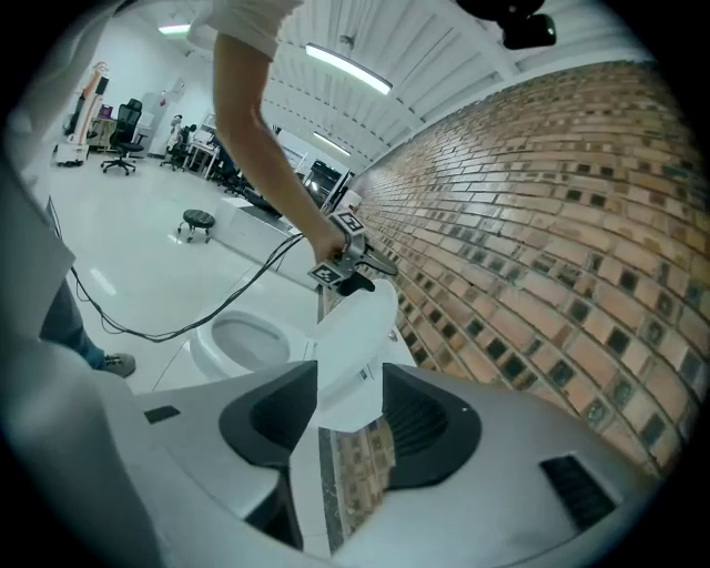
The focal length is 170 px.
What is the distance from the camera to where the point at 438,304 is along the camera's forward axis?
53.7 cm

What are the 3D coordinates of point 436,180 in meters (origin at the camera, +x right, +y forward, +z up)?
(0.546, 0.888, 0.624)

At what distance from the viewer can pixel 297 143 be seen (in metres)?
4.292

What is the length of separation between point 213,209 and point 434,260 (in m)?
3.091

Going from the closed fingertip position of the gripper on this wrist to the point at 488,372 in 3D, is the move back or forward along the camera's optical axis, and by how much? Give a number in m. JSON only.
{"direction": "forward", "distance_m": 0.196}

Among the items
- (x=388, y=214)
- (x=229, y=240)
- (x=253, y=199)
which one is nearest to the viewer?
(x=388, y=214)

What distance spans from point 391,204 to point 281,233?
1.132 metres

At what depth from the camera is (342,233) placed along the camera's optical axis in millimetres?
326

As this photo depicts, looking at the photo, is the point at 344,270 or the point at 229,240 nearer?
the point at 344,270

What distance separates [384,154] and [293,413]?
13.463 feet

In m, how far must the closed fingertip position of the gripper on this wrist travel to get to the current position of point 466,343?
0.453

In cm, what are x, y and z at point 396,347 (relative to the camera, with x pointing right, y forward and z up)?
(14.5, 48.3, -21.0)

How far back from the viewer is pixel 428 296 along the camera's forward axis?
592mm

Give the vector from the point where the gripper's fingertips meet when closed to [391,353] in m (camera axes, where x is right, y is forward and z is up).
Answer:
(0.124, 0.335, -0.155)

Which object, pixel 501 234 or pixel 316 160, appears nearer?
pixel 501 234

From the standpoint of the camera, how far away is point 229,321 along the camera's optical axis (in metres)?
0.561

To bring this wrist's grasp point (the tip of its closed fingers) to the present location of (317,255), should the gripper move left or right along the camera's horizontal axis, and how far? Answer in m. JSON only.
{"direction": "left", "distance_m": 0.058}

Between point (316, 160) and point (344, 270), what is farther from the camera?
point (316, 160)

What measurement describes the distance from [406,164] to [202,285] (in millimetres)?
2180

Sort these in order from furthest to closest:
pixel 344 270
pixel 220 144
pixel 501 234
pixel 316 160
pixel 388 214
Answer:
pixel 316 160 → pixel 220 144 → pixel 388 214 → pixel 501 234 → pixel 344 270

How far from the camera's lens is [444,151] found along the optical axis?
3.097 feet

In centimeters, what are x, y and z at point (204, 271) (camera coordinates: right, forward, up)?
(-118.9, 112.2, 7.0)

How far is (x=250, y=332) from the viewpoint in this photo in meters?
0.613

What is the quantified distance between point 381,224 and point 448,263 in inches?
34.63

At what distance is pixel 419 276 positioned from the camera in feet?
2.246

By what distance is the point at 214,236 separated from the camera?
1507 mm

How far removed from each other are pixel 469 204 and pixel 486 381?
0.653 meters
